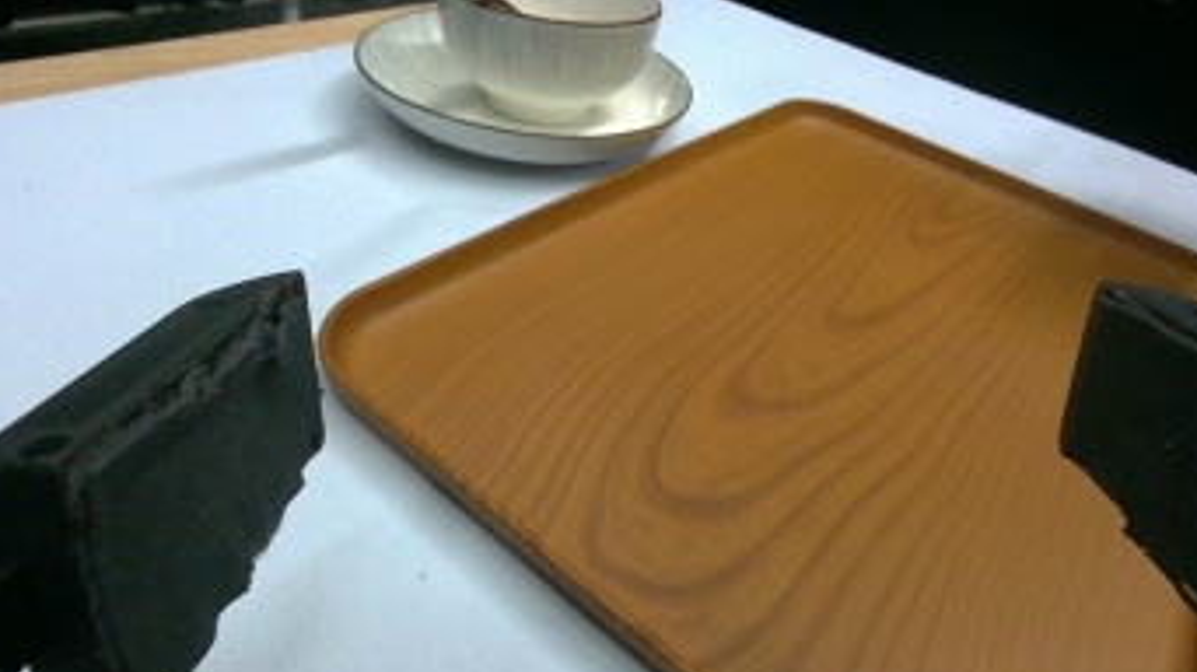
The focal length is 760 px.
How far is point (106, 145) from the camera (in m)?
0.337
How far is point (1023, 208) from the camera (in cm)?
43.6
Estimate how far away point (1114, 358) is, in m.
0.082
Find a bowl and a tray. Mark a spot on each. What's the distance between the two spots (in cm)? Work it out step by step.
Bowl: pixel (554, 57), depth ≈ 35.9 cm
Tray: pixel (719, 376), depth ≈ 27.1 cm
Gap across the image ≈ 15.4 cm
Depth gap = 35.9 - 27.1 = 8.8 cm
Straight-line distance = √(gap across the image² + depth gap²) = √(15.4² + 8.8²) = 17.7 cm
